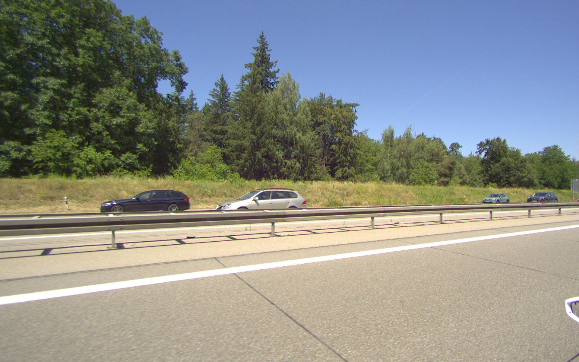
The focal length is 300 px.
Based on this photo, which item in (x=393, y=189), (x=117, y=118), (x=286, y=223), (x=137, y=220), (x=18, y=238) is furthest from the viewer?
(x=393, y=189)

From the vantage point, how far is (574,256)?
6406 millimetres

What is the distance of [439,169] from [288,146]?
123ft

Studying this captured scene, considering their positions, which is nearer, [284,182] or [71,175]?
[71,175]

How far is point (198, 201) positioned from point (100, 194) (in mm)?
10519

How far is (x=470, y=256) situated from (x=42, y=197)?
88.8 ft

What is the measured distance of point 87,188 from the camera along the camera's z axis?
23708 mm

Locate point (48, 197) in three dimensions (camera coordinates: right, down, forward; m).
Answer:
(-18.06, 1.04, 22.07)

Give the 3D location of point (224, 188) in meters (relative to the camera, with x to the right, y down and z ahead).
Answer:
(-6.67, 0.52, 29.36)

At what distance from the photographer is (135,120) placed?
3778 cm

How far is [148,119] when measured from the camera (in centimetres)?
3592

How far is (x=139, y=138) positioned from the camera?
38050mm

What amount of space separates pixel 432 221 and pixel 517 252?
5.21 meters

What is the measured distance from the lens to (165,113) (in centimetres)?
5213

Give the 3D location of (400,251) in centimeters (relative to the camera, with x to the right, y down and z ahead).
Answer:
(239, 144, 650)

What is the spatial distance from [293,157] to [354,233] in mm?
40997

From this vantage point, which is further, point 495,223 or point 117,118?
point 117,118

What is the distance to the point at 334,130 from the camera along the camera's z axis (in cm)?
6239

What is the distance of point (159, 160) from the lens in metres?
49.5

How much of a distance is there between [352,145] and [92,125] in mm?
44143

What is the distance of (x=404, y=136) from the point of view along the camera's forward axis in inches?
2482

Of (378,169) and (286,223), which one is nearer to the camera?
(286,223)

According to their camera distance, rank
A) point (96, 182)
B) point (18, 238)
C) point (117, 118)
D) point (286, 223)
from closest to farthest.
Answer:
point (18, 238) < point (286, 223) < point (96, 182) < point (117, 118)
